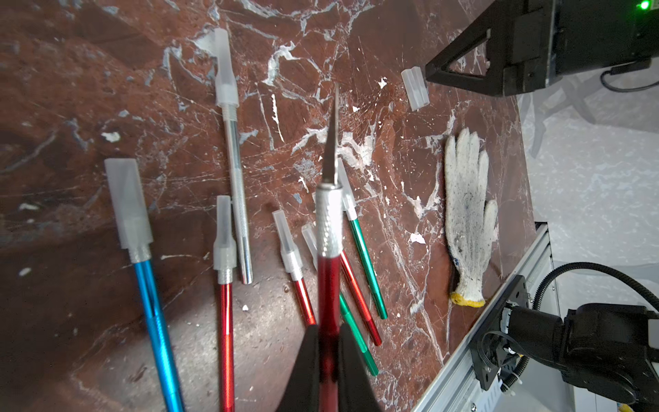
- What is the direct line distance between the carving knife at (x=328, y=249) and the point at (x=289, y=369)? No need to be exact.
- 0.14 meters
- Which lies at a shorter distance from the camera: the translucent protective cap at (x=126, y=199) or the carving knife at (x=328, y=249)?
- the carving knife
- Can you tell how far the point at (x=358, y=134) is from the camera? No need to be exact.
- 0.21 meters
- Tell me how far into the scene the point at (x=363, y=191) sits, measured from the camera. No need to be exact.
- 0.21 meters
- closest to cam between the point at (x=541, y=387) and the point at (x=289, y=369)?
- the point at (x=289, y=369)
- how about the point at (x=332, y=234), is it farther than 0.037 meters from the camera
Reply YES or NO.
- YES
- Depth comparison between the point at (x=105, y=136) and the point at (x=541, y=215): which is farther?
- the point at (x=541, y=215)
